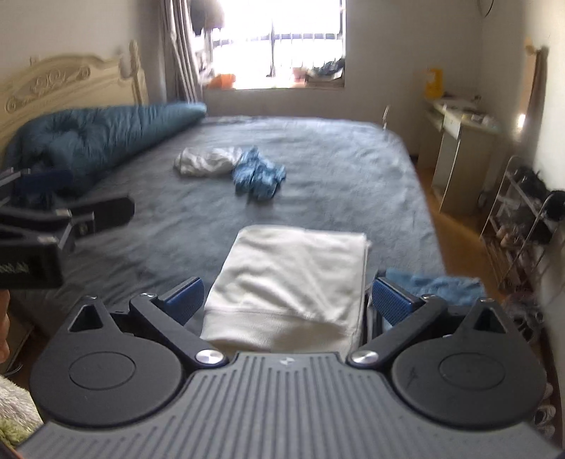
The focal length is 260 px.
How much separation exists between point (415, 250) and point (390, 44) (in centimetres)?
197.1

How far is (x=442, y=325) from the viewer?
7.5 centimetres

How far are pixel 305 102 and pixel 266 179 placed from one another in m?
1.608

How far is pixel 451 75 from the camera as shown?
65.93 inches

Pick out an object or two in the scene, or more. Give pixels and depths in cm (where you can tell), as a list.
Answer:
- rolled dark-blue duvet [106,141]: 114.7 cm
- cream headboard [71,85]
- crumpled white garment [207,162]: 114.4 cm
- folded white sweatshirt [292,279]: 39.8 cm

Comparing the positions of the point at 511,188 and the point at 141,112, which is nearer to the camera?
the point at 511,188

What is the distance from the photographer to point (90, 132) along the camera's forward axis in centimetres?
110.3

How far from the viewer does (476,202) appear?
1.392m

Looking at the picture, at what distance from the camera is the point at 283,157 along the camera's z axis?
1.198m

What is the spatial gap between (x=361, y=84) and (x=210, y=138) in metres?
1.426

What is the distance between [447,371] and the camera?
1.87 inches

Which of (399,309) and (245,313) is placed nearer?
(399,309)

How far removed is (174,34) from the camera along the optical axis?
1868 mm

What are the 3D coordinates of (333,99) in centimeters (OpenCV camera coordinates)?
(41.1, -110.0, 217.5)

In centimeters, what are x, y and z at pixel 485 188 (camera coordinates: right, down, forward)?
(128.5, -22.0, 136.1)

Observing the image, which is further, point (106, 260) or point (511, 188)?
point (511, 188)

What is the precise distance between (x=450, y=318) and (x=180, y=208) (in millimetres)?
957

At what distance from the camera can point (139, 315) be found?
0.244 ft
